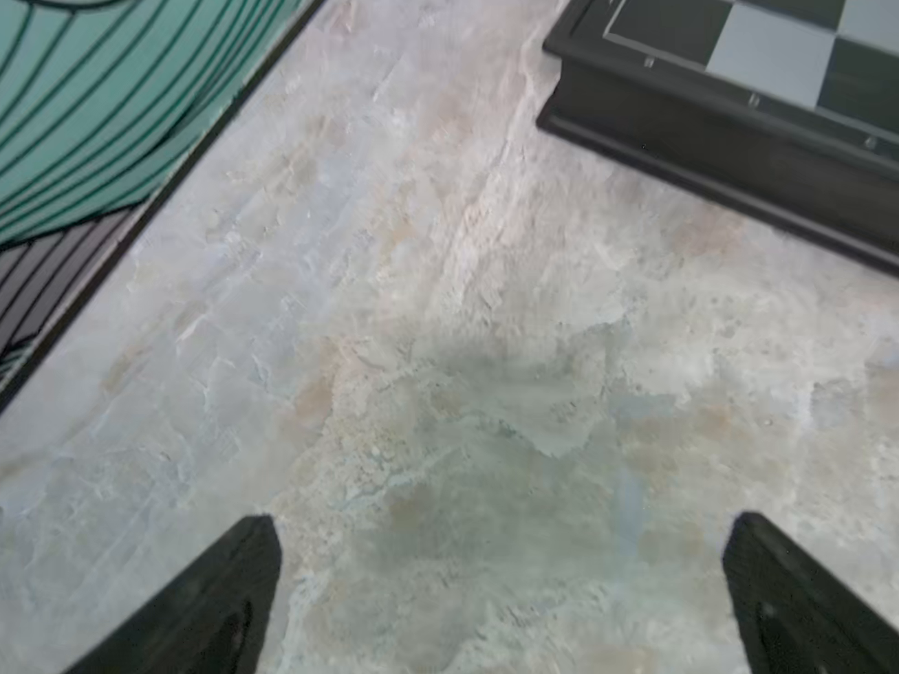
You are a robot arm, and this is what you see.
(1) Along the gripper's pointing direction, would the black-and-grey chessboard located at [881, 31] lie beyond a 0.06 m advance?
Solution: Yes.
(2) Before approaching the black-and-grey chessboard located at [881, 31], how far must I move horizontally and vertically to be lined up (m)? Tell me briefly.
Solution: Approximately 0.150 m to the right and 0.085 m up.
